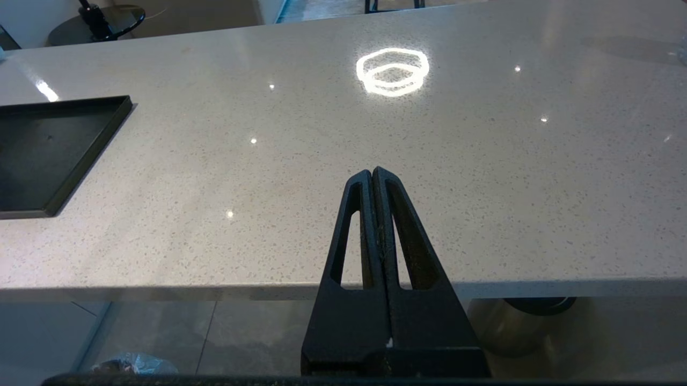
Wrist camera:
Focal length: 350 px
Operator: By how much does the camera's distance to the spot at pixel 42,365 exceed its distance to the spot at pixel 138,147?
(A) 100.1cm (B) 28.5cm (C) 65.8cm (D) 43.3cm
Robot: D
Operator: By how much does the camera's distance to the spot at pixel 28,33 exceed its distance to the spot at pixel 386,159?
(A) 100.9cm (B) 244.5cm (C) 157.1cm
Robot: A
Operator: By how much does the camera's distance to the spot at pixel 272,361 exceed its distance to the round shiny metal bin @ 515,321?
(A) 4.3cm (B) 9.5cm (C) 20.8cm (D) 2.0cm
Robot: C
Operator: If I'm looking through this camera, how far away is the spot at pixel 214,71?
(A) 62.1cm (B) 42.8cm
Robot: A
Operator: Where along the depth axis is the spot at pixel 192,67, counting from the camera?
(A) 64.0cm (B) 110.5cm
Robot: A
